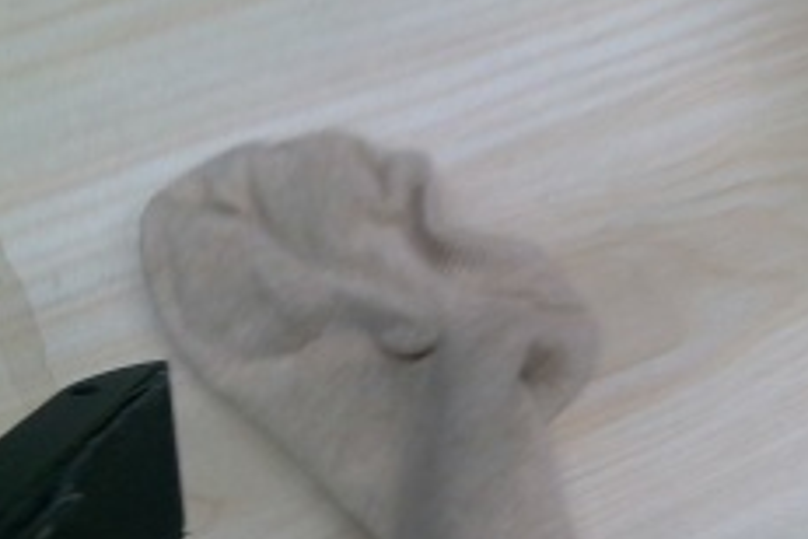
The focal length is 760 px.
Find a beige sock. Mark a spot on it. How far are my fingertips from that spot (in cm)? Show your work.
Where the fingertips would meet: at (516, 407), depth: about 11.4 cm
Beige sock: at (386, 330), depth: about 17.9 cm
Ahead = object depth - fingertip depth = 17.9 - 11.4 = 6.5 cm
Right of the fingertips: about -2.5 cm
Down from the fingertips: about -1.4 cm
Straight-line distance = sqrt(ahead^2 + right^2 + down^2) = sqrt(6.5^2 + (-2.5)^2 + (-1.4)^2) = 7.1 cm
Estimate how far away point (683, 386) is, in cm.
18.2
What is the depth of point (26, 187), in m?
0.176
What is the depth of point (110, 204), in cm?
17.7
